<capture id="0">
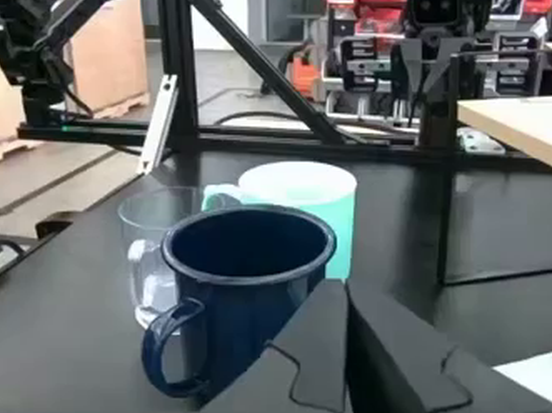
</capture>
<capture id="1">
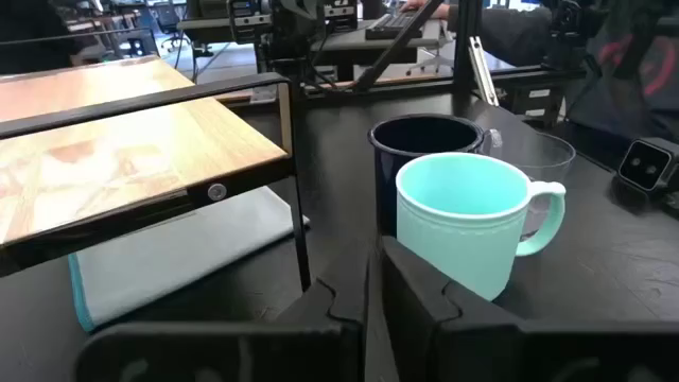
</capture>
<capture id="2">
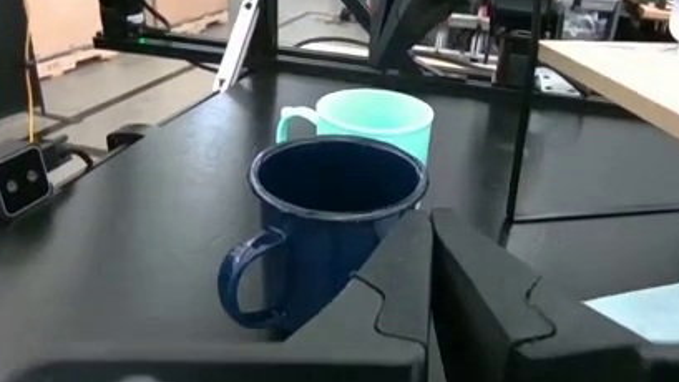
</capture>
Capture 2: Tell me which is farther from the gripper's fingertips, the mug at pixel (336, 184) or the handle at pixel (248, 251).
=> mug
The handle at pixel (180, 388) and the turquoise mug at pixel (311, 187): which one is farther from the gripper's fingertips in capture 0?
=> turquoise mug
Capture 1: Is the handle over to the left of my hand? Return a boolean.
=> False
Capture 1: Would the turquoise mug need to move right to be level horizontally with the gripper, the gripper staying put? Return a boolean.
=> False
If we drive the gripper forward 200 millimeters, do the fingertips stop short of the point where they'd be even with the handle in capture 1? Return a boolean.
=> False
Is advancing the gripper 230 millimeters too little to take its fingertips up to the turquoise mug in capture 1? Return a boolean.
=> False
